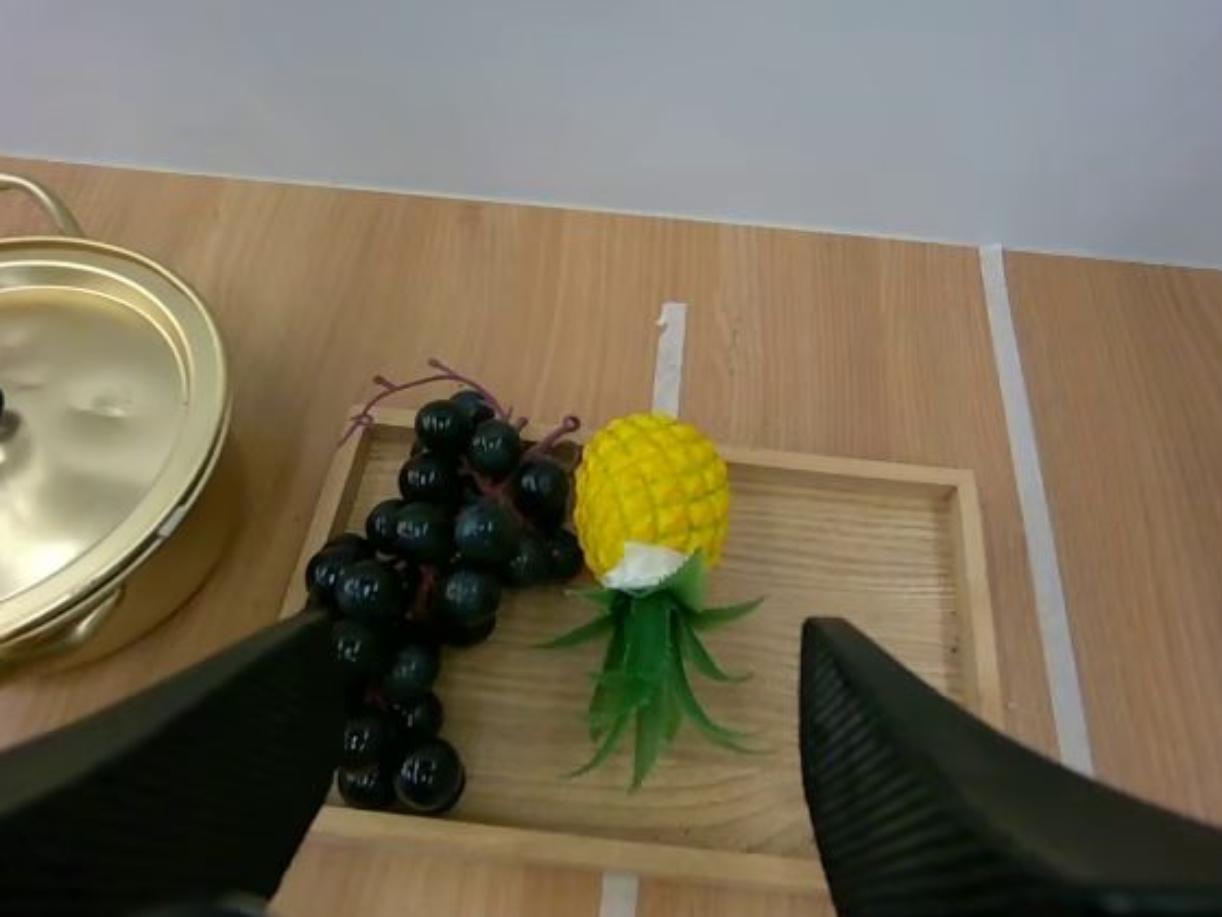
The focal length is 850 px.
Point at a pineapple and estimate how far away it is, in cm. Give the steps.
Pixel: (653, 494)
Edge pixels: (606, 428), (678, 725)
Span in the image = √((678 − 606)² + (725 − 428)²) = 306 px
Physical span ≈ 10.7 cm
Distance from the camera = focal length × physical span / span in the image = 850 × 10.7 / 306 = 29.7 cm
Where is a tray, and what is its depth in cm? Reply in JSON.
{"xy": [878, 551], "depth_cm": 34.6}
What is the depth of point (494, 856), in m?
0.288
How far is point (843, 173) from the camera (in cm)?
41.9
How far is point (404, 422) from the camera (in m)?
0.351
